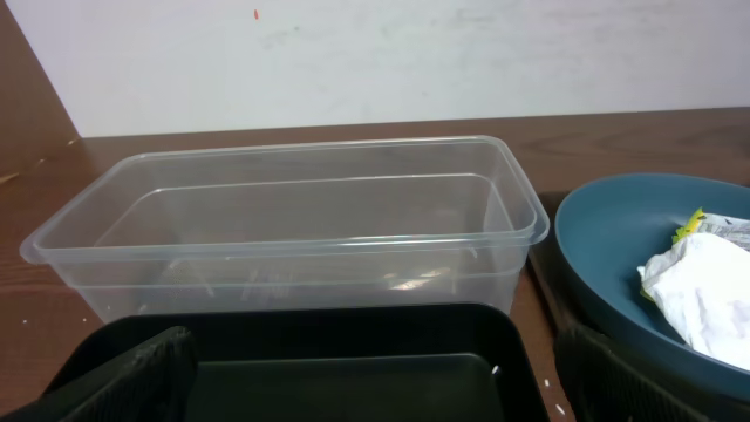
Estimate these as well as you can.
the light-blue bowl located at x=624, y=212 distance from fingertips = 330 mm
the black tray located at x=404, y=362 horizontal side vs hand = Right
fingertips to the black tray located at x=404, y=362 along approach axis = 116 mm
